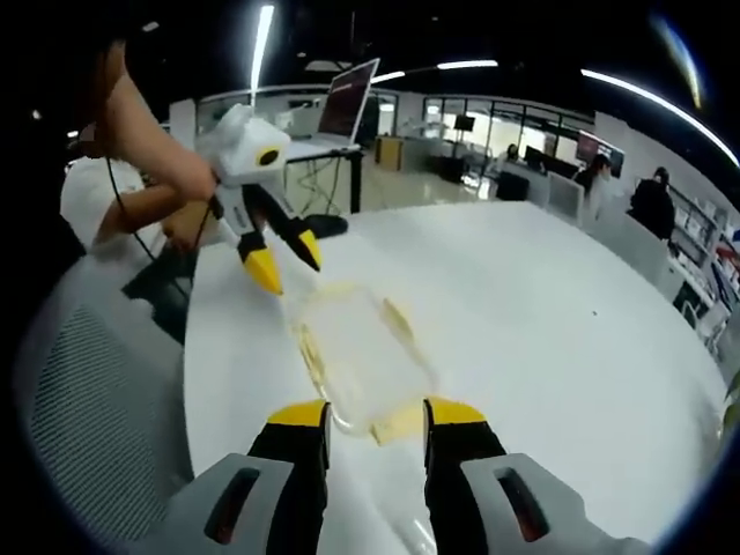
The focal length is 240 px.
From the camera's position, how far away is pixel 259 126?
7.41 inches

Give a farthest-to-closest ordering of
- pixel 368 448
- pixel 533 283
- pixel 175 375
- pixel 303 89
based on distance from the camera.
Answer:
1. pixel 303 89
2. pixel 533 283
3. pixel 175 375
4. pixel 368 448

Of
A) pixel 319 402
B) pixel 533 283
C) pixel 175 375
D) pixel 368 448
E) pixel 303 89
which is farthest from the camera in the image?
pixel 303 89

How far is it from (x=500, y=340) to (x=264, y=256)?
11.14 inches

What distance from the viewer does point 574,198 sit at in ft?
4.317

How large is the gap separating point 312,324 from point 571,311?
1.339ft

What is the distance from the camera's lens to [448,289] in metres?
0.344

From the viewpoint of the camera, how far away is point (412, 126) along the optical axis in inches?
172.91

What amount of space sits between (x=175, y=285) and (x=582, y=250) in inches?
46.28

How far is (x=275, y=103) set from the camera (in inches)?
149.83

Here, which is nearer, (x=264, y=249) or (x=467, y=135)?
(x=264, y=249)

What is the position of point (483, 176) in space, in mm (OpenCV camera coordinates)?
(2114, -2105, 4063)

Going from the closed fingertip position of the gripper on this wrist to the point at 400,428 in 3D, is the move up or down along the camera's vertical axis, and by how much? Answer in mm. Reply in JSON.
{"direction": "down", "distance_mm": 67}

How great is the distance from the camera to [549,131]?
10.752 feet

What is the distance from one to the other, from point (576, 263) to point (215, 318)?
0.753 metres

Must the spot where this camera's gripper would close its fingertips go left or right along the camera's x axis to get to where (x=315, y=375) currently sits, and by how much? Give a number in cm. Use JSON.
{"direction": "left", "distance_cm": 6.9}

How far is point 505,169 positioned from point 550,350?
4.394 m

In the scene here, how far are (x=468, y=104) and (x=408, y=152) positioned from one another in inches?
82.14

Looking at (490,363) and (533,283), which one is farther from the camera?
(533,283)

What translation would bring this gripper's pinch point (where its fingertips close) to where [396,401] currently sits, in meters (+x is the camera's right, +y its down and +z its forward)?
(0.008, 0.051, 0.078)

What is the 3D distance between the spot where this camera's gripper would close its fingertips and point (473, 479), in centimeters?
8.2

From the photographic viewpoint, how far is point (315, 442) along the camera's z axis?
0.068 meters

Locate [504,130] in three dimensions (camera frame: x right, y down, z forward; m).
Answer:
(2.745, -3.272, 3.857)

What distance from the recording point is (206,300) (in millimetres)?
292

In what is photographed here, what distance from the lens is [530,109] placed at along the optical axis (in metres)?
3.319

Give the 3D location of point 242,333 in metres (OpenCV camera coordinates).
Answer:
(-0.155, 0.057, 0.255)

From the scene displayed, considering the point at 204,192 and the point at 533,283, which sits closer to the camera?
the point at 204,192
